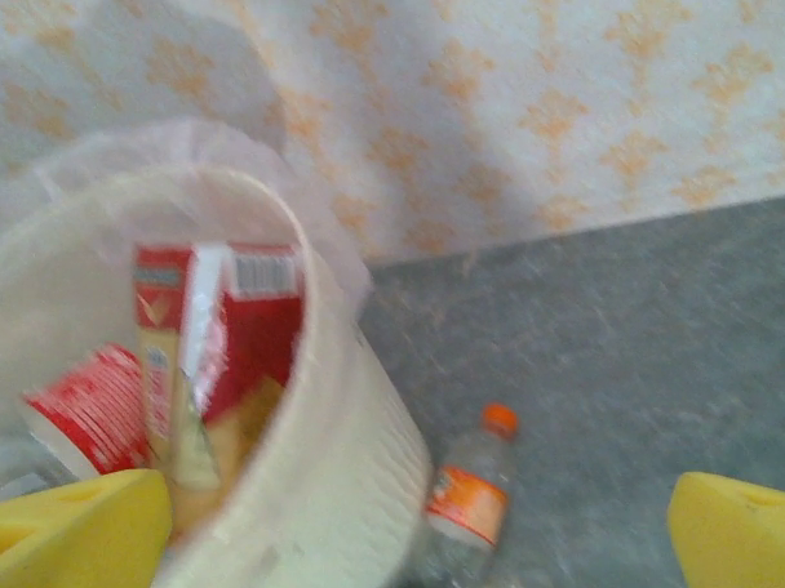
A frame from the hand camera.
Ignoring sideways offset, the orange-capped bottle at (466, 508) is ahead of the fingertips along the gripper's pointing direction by 21.2 centimeters.
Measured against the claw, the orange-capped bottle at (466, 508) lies right.
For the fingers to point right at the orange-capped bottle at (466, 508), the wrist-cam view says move down.
